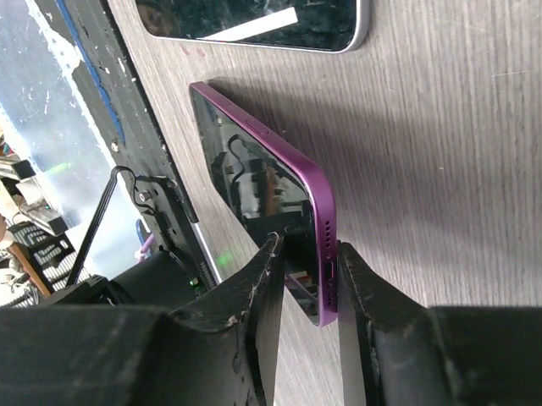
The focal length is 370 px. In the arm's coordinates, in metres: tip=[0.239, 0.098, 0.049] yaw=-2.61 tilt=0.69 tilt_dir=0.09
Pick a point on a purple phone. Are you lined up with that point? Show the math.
Purple phone: at (271, 183)
Where the gripper would land if it went straight down: (364, 198)
Error right in the image ≈ -0.017 m
Error up in the image ≈ 0.023 m
Image right, in the arm's axes = (cos(yaw), sin(yaw)) = (cos(-2.61), sin(-2.61)) = (-0.862, -0.507)
Image up, in the arm's axes = (-sin(yaw), cos(yaw)) = (0.507, -0.862)
Move = error right × image right + error up × image up = -0.017 × (-0.862, -0.507) + 0.023 × (0.507, -0.862) = (0.026, -0.011) m
Target = tip + move = (0.239, 0.098) + (0.026, -0.011) = (0.265, 0.087) m
Distance to move = √(0.026² + (-0.011)²) = 0.028 m
Lined up (within 0.02 m)? 0.028 ≥ 0.02, so no
